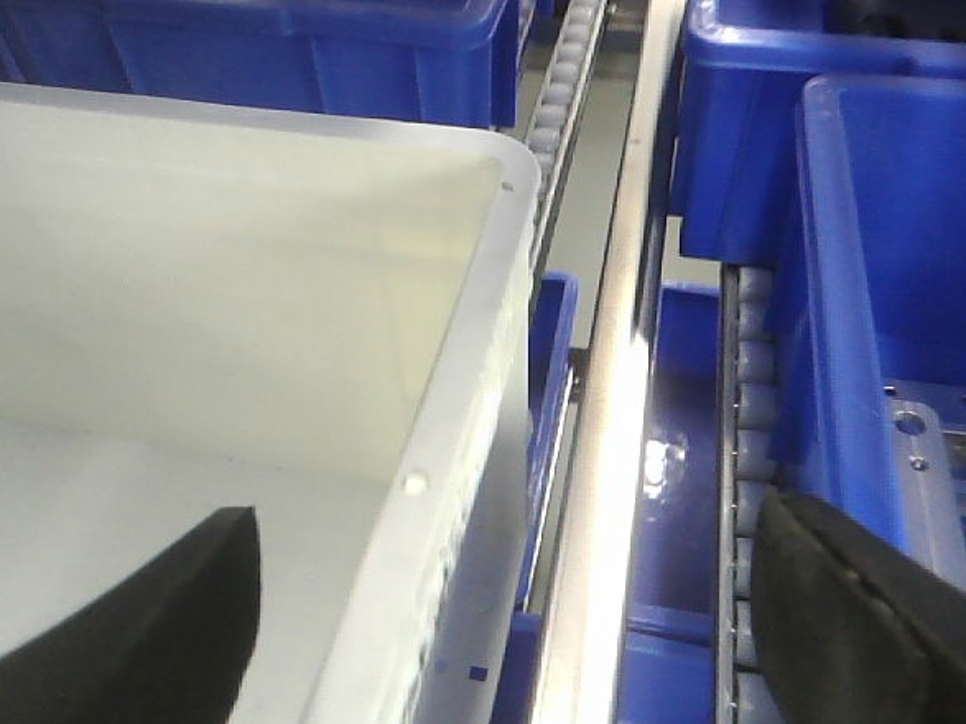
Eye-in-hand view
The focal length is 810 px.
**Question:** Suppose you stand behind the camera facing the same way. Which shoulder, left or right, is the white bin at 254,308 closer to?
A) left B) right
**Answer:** A)

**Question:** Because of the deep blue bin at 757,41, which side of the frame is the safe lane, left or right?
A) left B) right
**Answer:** A)

